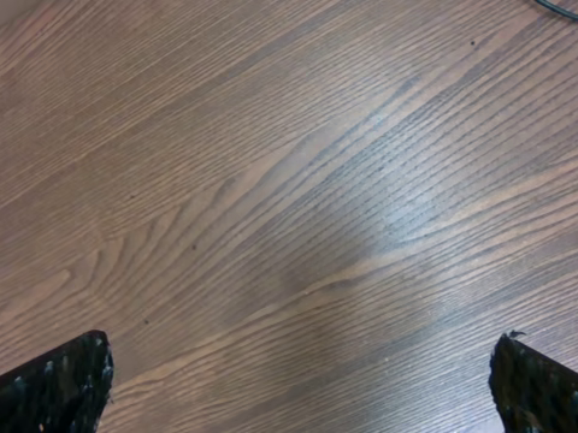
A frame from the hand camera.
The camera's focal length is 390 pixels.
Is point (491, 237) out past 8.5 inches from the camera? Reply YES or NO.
YES
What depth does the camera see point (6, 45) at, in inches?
16.2 inches
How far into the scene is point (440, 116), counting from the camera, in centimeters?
32.8 centimeters
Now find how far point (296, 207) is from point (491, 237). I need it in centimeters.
16.7 centimeters
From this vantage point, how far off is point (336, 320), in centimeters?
33.8 centimeters
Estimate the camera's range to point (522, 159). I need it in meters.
0.315 meters
